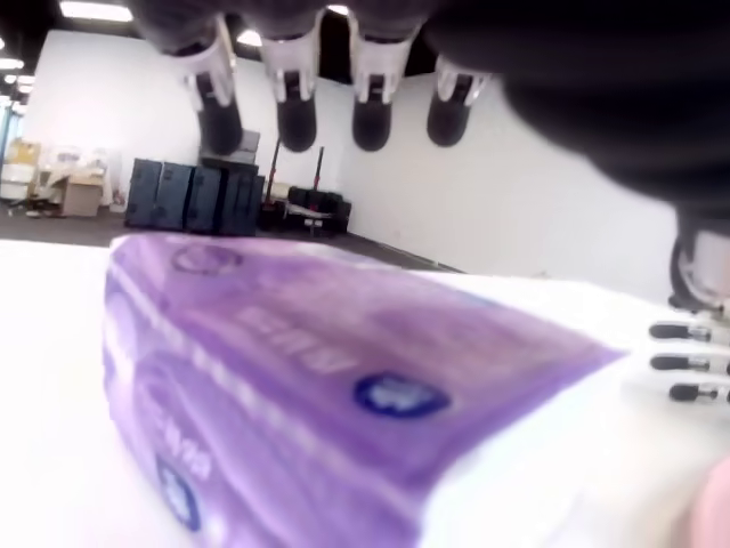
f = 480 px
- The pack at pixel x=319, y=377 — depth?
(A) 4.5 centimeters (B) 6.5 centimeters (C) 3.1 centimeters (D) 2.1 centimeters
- B
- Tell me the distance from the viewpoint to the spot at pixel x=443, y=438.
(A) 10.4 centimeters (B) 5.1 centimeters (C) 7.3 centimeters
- B
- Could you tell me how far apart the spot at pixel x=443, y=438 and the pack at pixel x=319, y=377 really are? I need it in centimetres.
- 2.1 centimeters.
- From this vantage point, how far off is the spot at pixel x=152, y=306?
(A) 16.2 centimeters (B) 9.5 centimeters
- B
